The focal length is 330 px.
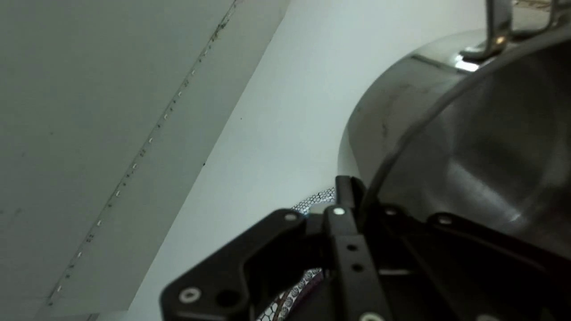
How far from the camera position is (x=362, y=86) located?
0.605 meters

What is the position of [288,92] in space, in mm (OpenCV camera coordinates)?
(2, -129, 611)

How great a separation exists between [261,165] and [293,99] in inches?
5.58

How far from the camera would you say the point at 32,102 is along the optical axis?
0.828ft

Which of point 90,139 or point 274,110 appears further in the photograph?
point 274,110

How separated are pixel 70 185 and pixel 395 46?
0.584 meters

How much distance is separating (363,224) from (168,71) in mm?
327

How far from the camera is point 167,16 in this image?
0.351 meters

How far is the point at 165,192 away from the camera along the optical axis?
0.473 meters

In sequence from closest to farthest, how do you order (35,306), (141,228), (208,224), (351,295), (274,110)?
(351,295), (35,306), (141,228), (208,224), (274,110)

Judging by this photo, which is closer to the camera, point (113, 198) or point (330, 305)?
point (330, 305)

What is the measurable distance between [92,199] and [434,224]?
34.5cm

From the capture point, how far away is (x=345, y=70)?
0.623 metres

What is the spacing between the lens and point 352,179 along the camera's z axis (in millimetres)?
164

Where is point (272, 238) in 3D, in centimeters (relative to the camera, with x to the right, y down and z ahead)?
(-0.5, 2.5, 10.8)

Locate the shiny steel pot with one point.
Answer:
[490,147]

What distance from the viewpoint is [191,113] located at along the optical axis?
46.1cm

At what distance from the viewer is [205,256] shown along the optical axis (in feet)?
1.672
